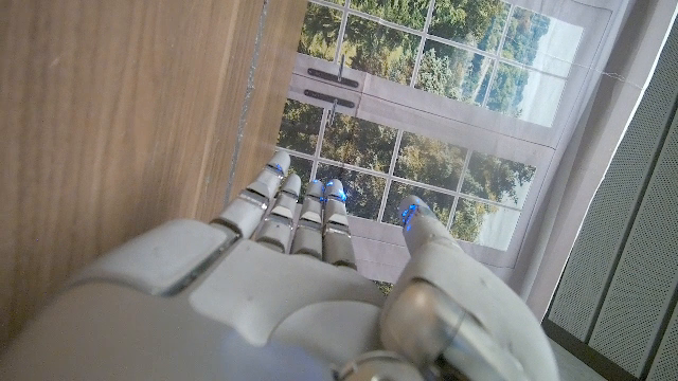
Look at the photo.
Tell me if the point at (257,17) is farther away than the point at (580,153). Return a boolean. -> False
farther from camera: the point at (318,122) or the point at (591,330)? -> The point at (591,330).
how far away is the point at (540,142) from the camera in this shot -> About 0.632 m.
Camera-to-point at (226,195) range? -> About 0.334 m.
